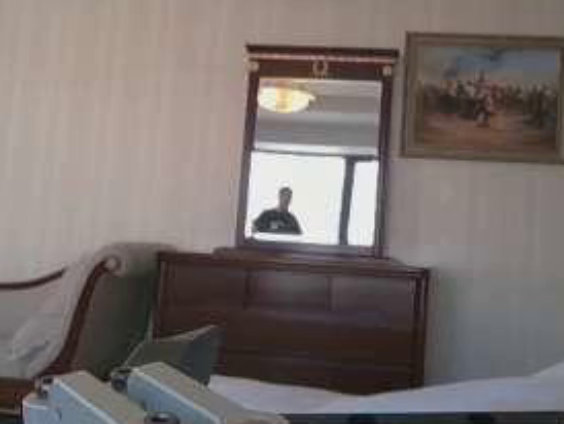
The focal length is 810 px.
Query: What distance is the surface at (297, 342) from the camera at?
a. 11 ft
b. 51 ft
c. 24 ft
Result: a
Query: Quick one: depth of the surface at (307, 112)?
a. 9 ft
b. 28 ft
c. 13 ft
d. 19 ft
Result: c
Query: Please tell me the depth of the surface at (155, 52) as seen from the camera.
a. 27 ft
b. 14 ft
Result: b
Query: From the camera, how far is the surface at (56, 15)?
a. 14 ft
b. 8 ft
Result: a
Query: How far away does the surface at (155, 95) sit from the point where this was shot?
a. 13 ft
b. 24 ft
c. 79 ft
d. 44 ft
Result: a
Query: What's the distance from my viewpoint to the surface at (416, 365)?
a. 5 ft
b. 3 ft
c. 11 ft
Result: c
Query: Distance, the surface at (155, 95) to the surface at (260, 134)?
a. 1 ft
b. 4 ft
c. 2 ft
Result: c
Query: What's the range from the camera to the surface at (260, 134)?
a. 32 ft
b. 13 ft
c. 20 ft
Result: b
